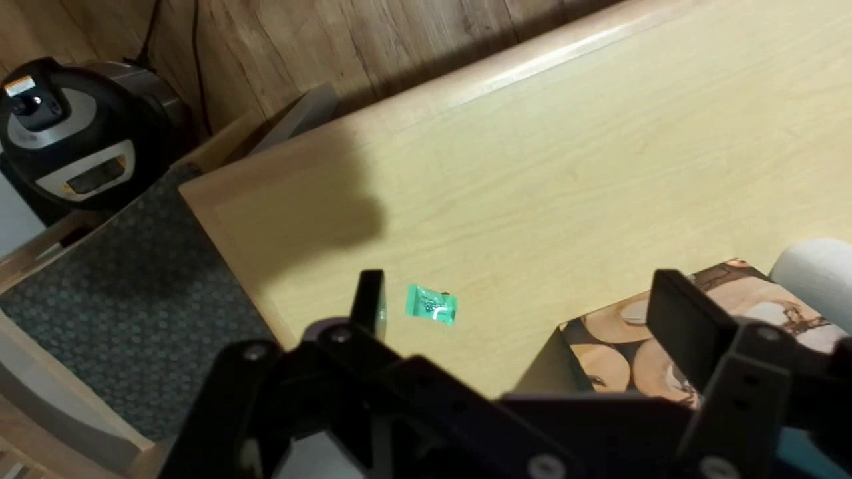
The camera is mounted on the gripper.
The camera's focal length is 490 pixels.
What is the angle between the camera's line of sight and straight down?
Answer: roughly 25°
